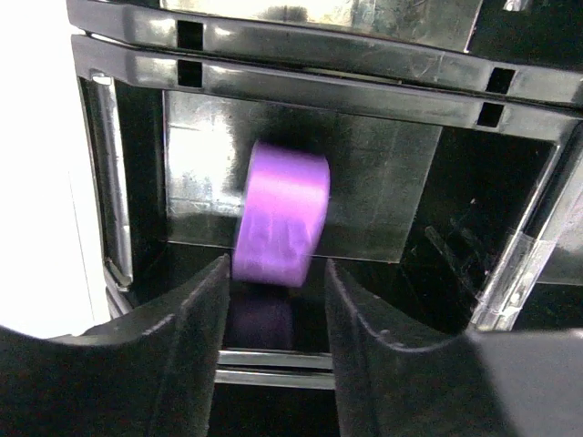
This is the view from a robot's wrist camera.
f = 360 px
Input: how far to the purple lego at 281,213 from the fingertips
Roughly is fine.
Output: 2 centimeters.
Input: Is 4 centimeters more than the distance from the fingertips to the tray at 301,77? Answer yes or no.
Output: No.
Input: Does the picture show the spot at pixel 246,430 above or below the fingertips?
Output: Below.
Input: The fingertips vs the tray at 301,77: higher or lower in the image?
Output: Lower.
